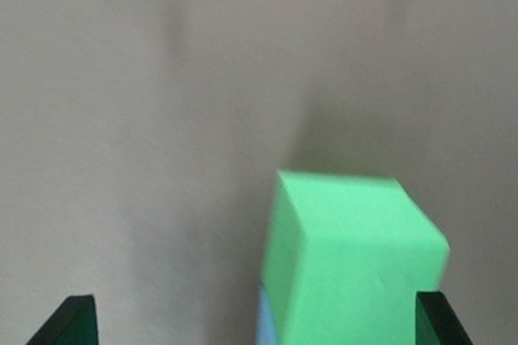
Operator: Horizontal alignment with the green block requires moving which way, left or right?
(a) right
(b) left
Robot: (a)
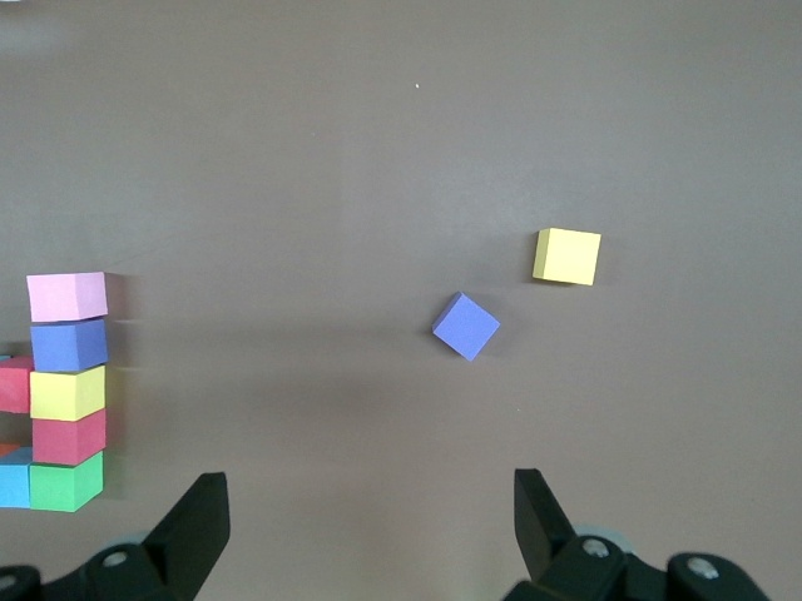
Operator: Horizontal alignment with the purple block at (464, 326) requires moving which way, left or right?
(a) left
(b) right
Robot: (b)
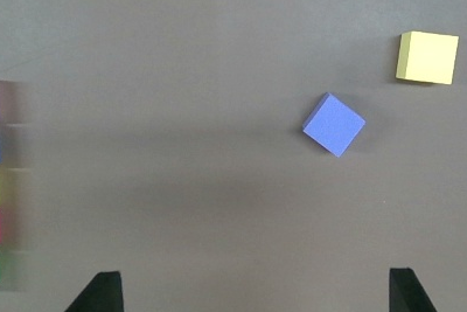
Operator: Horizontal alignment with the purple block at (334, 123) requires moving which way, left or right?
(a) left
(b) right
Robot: (b)
